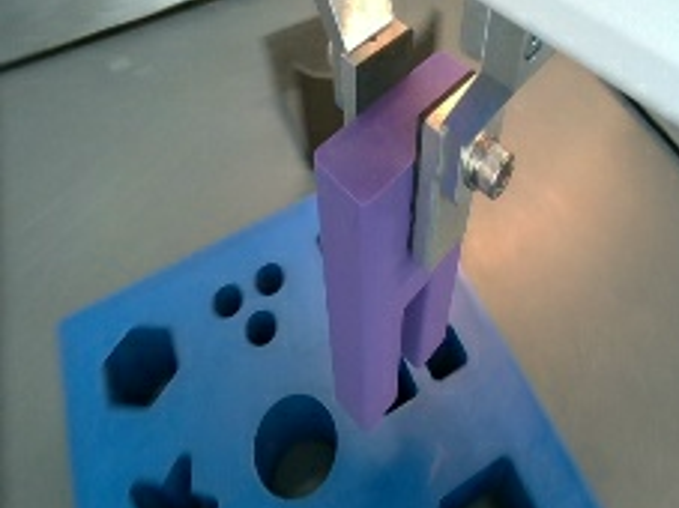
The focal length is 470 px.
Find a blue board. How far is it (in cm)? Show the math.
Pixel: (192, 389)
Opposite edges: (72, 469), (552, 424)
Span in pixels = √((552 − 72)² + (469 − 424)²) = 482 px
Actual span ≈ 24.7 cm
Distance = focal length × actual span ÷ span in pixels = 470 × 24.7 ÷ 482 = 24.1 cm
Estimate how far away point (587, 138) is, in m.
0.409
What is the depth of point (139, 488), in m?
0.234
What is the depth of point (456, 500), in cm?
24.9
